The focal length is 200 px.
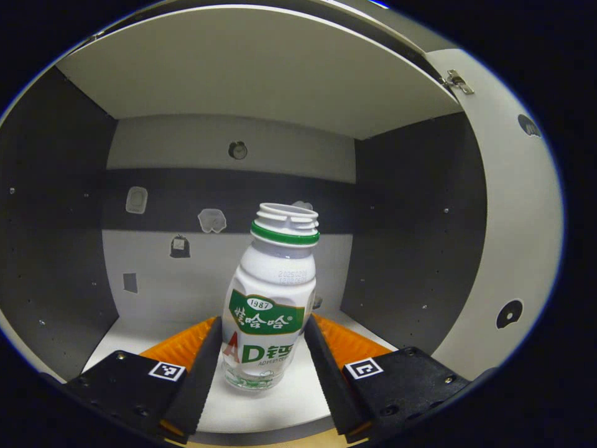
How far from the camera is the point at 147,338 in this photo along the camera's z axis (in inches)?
8.42

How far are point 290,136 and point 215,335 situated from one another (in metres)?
0.363

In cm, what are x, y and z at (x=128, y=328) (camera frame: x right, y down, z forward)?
(-30.4, 22.6, 21.7)

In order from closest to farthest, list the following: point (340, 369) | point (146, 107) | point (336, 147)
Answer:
1. point (340, 369)
2. point (146, 107)
3. point (336, 147)

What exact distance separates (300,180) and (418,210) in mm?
214

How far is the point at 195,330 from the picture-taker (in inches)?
3.91

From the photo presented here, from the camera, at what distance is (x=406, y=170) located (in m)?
0.285

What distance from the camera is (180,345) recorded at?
3.11 inches

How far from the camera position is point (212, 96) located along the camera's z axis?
0.211 m

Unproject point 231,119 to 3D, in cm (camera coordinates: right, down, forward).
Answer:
(-10.9, -21.3, 29.3)

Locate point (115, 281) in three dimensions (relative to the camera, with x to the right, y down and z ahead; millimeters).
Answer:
(-323, 120, 229)

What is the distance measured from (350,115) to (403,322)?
1.301ft

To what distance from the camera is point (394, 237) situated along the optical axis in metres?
0.316

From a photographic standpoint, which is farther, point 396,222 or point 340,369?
point 396,222

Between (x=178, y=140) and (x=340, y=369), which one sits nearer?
(x=340, y=369)

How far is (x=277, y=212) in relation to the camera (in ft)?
0.302

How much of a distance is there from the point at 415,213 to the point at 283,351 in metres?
0.279

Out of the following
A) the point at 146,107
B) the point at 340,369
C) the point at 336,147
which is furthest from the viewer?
the point at 336,147

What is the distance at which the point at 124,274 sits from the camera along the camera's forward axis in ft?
0.783

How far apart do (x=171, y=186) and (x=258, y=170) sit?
15.0 centimetres

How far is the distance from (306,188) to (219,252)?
0.205 m

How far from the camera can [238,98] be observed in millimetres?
228

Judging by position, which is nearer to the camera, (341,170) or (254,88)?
(254,88)
